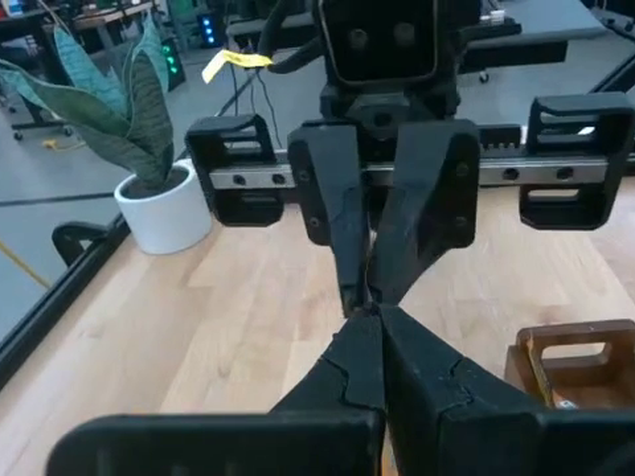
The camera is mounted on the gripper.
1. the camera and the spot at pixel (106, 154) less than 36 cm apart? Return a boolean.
false
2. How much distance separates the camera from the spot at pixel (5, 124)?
463.3 cm
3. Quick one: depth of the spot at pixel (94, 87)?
42.2 cm
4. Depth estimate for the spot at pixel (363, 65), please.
18.4 cm
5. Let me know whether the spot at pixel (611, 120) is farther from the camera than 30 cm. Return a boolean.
false
